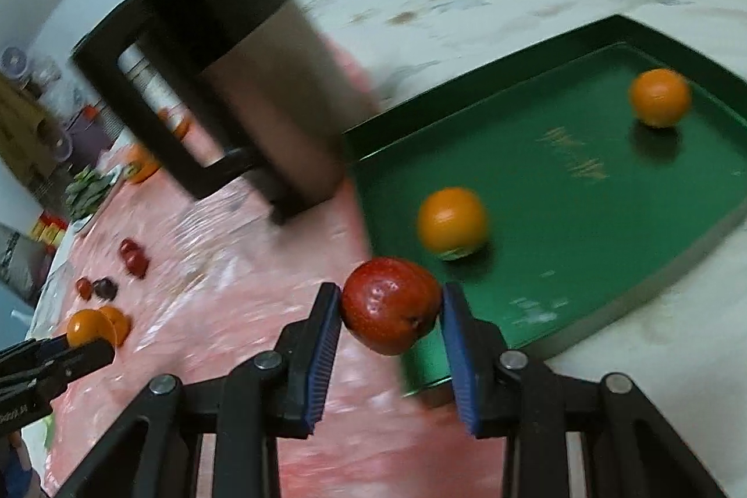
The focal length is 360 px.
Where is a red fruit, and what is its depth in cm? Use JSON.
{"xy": [391, 301], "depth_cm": 10.4}
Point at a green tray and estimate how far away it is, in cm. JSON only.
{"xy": [601, 206], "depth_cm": 18.6}
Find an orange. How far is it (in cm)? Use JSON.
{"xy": [660, 93], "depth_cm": 17.9}
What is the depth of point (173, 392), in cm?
5.8
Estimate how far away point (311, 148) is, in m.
0.284
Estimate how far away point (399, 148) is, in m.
0.298
